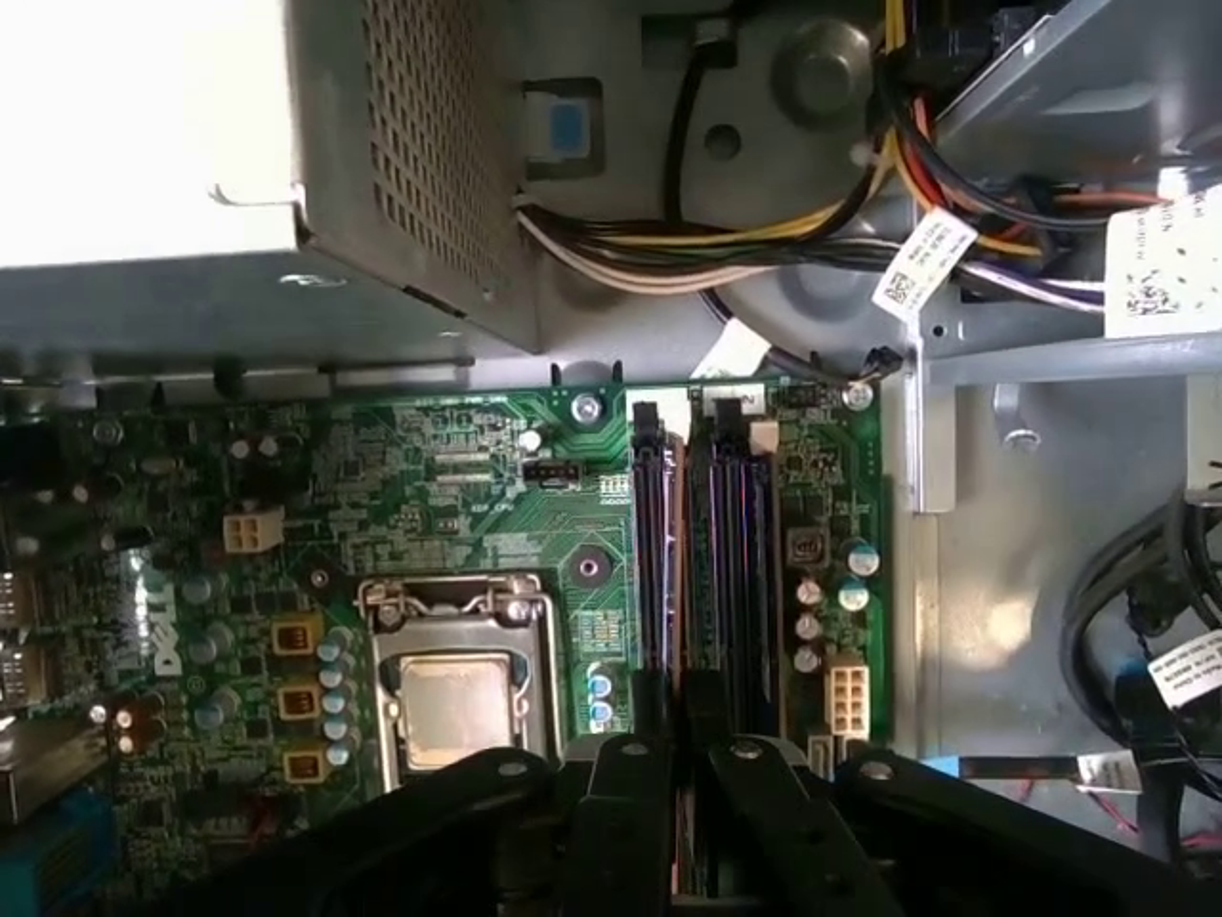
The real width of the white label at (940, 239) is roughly 1.3 cm.
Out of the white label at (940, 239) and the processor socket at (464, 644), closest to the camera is the white label.
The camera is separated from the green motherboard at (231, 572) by 20.9 cm.
